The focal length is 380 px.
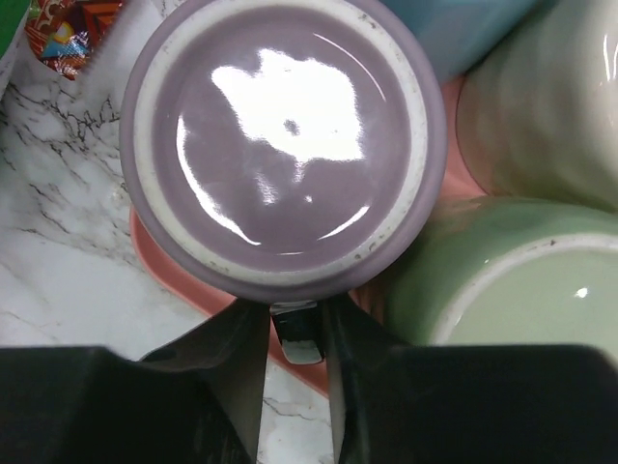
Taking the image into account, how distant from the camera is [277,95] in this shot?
0.309ft

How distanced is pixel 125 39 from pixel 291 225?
14.3 cm

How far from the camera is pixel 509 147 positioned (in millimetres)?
134

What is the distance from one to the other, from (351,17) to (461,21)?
0.04m

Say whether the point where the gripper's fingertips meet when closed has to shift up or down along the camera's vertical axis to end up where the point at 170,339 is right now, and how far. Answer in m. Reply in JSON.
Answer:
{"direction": "down", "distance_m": 0.034}

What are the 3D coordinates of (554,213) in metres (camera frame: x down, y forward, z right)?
(-0.005, 0.095, 0.061)

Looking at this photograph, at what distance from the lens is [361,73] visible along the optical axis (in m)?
0.09

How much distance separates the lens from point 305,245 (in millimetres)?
97

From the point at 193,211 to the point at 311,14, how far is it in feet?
0.18

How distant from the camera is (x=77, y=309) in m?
0.19

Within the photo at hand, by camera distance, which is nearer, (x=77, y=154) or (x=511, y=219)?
(x=511, y=219)

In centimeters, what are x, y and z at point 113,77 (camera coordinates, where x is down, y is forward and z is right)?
(-7.3, 17.7, -9.3)

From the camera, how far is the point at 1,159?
183 mm

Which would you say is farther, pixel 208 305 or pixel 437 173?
pixel 208 305

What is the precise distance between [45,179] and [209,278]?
139 millimetres

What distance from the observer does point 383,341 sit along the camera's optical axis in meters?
0.08

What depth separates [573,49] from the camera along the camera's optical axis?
94 mm

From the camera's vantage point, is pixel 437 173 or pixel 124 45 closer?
pixel 437 173

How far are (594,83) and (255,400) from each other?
0.394 ft

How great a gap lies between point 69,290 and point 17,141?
76mm

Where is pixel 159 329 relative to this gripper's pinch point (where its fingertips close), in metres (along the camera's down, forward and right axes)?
(0.028, 0.041, -0.070)

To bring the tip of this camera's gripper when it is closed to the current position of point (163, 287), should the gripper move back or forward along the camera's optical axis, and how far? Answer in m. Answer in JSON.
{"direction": "forward", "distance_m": 0.038}

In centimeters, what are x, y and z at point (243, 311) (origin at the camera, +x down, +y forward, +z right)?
(2.1, 10.4, -1.9)

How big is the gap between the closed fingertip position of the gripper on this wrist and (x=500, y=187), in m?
0.09

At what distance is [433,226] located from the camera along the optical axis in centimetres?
11.9
